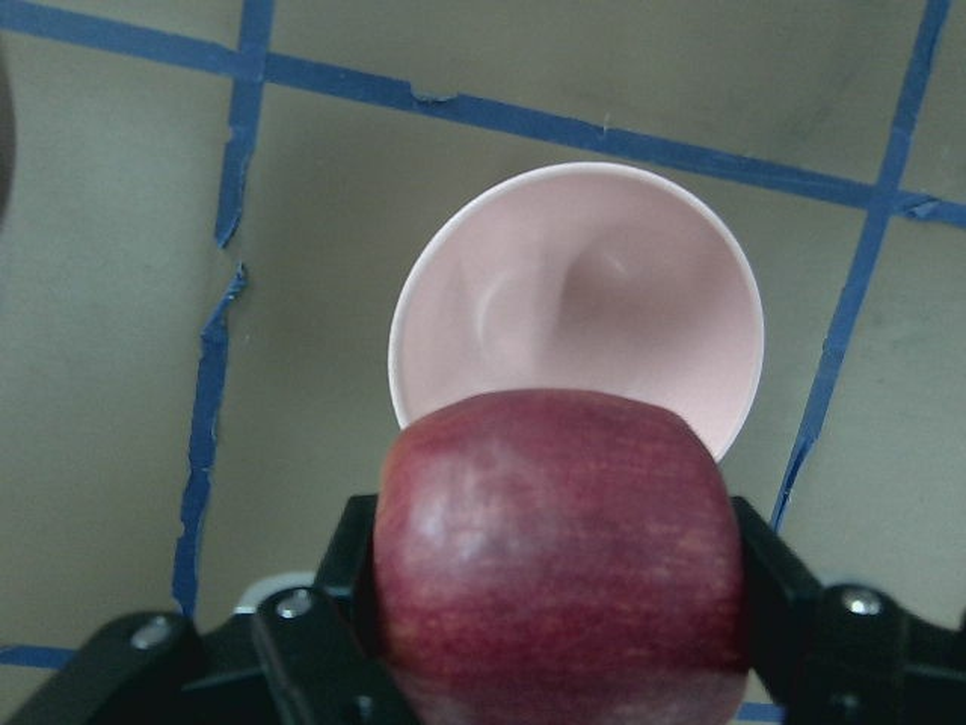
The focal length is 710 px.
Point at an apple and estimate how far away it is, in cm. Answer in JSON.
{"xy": [559, 544], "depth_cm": 12.1}
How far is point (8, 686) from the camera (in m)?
0.280
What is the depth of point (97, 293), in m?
0.250
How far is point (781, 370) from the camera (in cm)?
29.1
